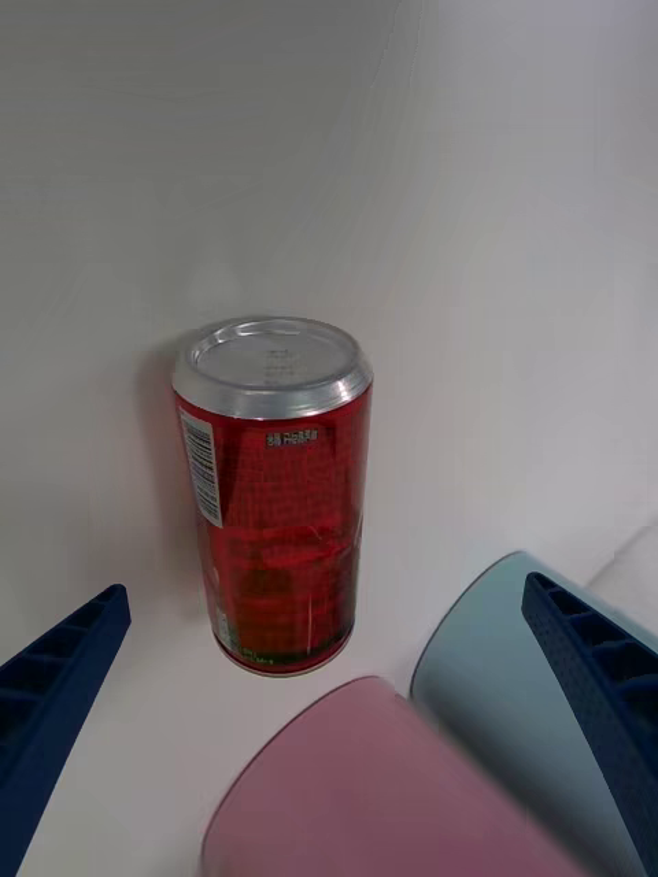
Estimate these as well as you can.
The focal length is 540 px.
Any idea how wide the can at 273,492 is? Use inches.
1.8 inches.

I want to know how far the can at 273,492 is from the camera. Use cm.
13.2 centimeters.

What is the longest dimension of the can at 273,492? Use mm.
111 millimeters.

